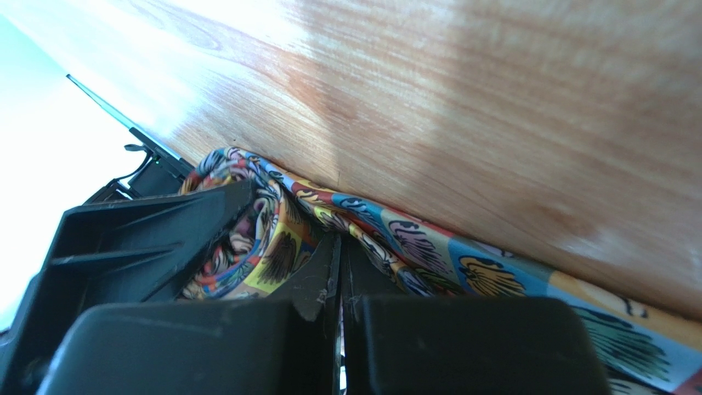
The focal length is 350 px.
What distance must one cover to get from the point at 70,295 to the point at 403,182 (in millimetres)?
143

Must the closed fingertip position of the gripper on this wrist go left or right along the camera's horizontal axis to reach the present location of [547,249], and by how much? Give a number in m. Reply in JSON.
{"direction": "right", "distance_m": 0.037}

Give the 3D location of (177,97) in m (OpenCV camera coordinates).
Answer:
(-0.081, -0.047, 0.168)

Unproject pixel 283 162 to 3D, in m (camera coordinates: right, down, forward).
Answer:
(-0.024, -0.013, 0.136)

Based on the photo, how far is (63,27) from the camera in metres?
0.231

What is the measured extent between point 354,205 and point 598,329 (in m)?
0.066

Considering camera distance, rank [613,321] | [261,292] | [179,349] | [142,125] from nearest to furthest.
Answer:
[179,349]
[613,321]
[261,292]
[142,125]

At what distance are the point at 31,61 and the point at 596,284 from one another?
869 millimetres

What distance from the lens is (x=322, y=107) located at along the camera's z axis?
0.076m

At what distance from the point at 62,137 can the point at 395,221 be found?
82.8cm

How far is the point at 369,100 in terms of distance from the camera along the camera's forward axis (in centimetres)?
6.2

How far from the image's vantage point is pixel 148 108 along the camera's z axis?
274mm

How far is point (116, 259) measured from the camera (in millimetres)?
144

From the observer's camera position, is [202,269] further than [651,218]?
Yes

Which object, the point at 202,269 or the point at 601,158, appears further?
the point at 202,269

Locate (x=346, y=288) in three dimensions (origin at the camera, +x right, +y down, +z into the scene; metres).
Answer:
(0.000, 0.022, 0.087)

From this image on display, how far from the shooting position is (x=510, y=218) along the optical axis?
6.3 cm

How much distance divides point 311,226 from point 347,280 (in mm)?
52

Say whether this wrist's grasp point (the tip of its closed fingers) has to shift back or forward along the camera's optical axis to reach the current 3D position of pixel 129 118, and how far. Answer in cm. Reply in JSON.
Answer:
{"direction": "forward", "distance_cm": 32.2}

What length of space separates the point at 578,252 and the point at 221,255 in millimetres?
124

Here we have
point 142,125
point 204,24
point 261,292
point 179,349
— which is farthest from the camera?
point 142,125

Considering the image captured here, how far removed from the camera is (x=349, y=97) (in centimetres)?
6.6

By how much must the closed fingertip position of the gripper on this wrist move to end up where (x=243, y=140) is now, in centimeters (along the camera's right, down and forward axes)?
(-4.3, -4.1, 0.1)

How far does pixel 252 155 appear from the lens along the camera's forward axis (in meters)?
0.152

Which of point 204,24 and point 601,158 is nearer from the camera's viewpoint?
point 601,158

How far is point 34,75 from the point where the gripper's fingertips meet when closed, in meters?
0.782

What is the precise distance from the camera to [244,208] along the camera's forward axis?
147mm
